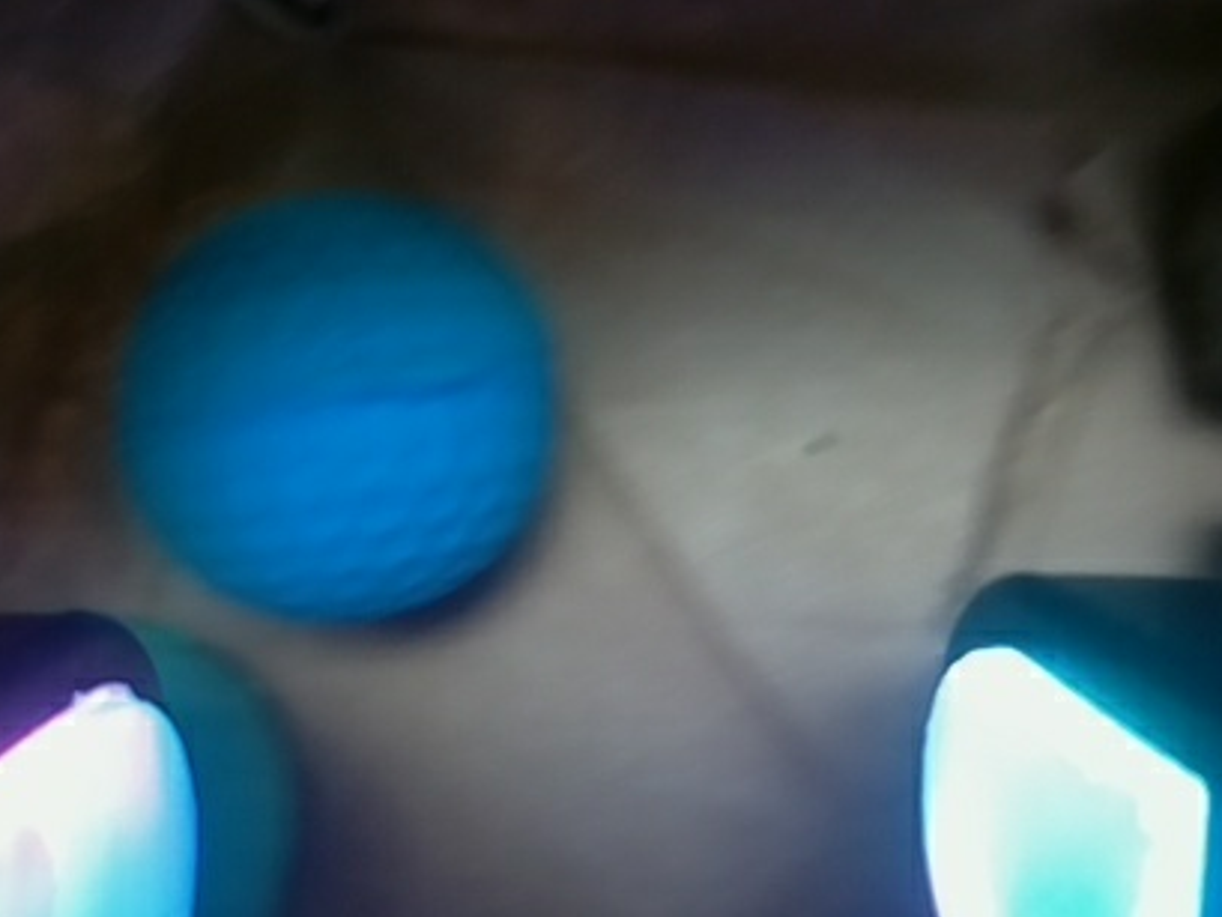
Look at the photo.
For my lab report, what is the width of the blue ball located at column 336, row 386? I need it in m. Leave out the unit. 0.040
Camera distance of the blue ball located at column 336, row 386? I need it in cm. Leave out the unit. 8.5
